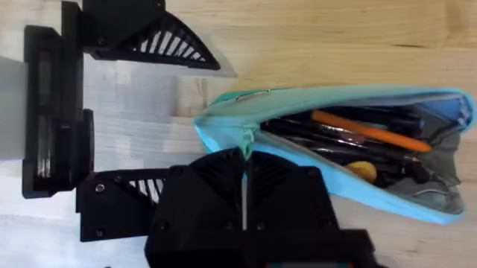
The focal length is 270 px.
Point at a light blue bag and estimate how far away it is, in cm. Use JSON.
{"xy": [246, 104], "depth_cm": 22.7}
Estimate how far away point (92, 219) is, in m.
0.177
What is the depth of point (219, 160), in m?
0.180
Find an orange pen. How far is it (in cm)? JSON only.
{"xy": [373, 132], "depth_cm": 24.7}
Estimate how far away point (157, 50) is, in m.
0.202
